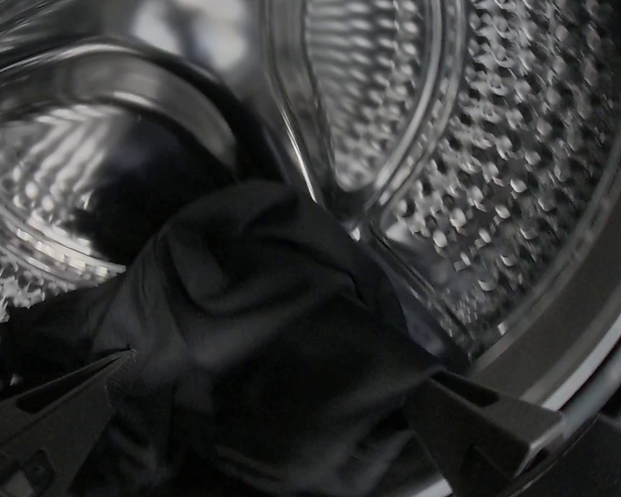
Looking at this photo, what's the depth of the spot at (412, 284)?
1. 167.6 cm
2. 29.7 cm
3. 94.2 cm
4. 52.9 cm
2.
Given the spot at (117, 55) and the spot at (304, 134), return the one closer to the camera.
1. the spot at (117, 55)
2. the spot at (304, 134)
1.
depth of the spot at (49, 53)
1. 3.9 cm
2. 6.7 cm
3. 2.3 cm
2.
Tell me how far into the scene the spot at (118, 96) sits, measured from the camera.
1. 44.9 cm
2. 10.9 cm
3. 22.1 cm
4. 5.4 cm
2.
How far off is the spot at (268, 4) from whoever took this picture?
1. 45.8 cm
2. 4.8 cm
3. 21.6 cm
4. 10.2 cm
4.
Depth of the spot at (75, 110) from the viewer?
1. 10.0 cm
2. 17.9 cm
1.
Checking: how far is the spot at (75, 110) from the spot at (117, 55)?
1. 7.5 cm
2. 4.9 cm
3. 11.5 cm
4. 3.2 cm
2.
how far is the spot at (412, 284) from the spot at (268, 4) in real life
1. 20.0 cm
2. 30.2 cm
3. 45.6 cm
2.
